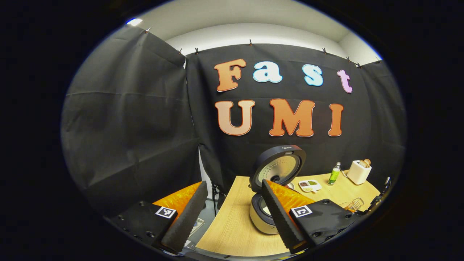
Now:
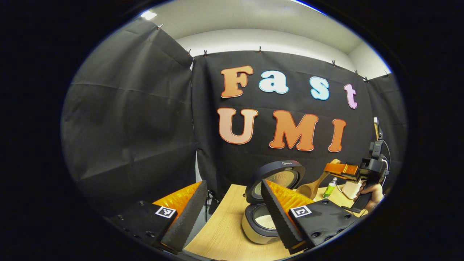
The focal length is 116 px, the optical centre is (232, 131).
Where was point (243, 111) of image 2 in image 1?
[240, 103]
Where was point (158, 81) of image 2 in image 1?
[153, 81]
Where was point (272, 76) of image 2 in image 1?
[264, 66]
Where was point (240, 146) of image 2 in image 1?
[241, 137]
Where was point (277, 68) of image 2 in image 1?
[269, 58]
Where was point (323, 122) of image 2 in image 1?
[320, 107]
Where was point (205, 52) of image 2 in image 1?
[196, 50]
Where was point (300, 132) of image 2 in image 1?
[298, 118]
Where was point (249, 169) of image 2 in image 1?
[252, 157]
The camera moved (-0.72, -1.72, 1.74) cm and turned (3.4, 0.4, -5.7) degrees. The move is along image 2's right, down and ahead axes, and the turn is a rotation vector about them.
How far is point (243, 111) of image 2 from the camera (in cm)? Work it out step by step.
In image 1: (240, 103)
Lens distortion: too large to triangulate
Depth: about 88.9 cm
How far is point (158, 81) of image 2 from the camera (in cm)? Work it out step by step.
In image 1: (153, 81)
Lens distortion: too large to triangulate
Depth: about 56.9 cm
